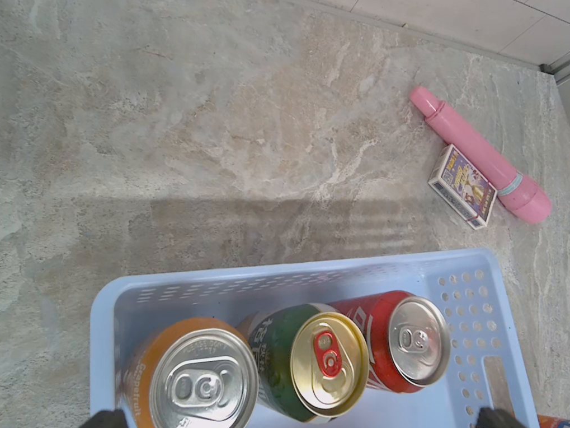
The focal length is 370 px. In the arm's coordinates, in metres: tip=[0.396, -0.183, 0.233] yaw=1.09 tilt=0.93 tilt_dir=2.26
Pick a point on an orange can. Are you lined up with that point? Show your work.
Orange can: at (190, 384)
Spot straight below the gripper: (205, 392)
Offset right in the image: about -0.007 m
Offset up in the image: about 0.003 m
Image right, in the arm's axes = (cos(yaw), sin(yaw)) = (cos(1.09), sin(1.09)) = (0.462, 0.887)
Image up, in the arm's axes = (-sin(yaw), cos(yaw)) = (-0.887, 0.462)
Move = offset right * image right + offset up * image up = -0.007 * (0.462, 0.887) + 0.003 * (-0.887, 0.462) = (-0.006, -0.005) m
Target = tip + move = (0.396, -0.183) + (-0.006, -0.005) = (0.390, -0.188) m
Distance to move = sqrt((-0.006)^2 + (-0.005)^2) = 0.008 m
Lined up (within 0.02 m)? 0.008 < 0.02, so yes
